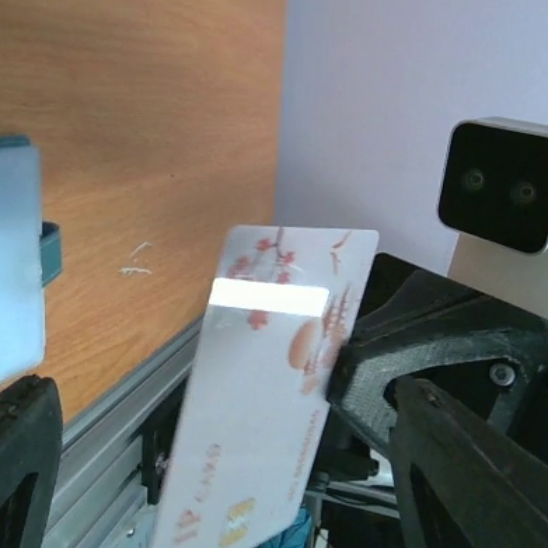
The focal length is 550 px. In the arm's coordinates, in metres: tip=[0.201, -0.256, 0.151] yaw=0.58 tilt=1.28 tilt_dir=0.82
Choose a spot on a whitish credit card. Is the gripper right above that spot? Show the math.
Whitish credit card: at (286, 293)
Going straight down, the gripper lands: left of the picture
Gap right in the picture ≈ 0.028 m
Gap up in the picture ≈ 0.012 m
Picture right, in the arm's axes = (cos(yaw), sin(yaw)) = (cos(0.58), sin(0.58)) = (0.836, 0.548)
Picture up, in the arm's axes = (-sin(yaw), cos(yaw)) = (-0.548, 0.836)
Move = gap right · picture right + gap up · picture up = 0.028 · (0.836, 0.548) + 0.012 · (-0.548, 0.836) = (0.017, 0.025) m
Goal = tip + move = (0.201, -0.256) + (0.017, 0.025) = (0.218, -0.231) m
Length of the move = √(0.017² + 0.025²) = 0.030 m
Lined up (within 0.02 m)? 0.030 ≥ 0.02, so no
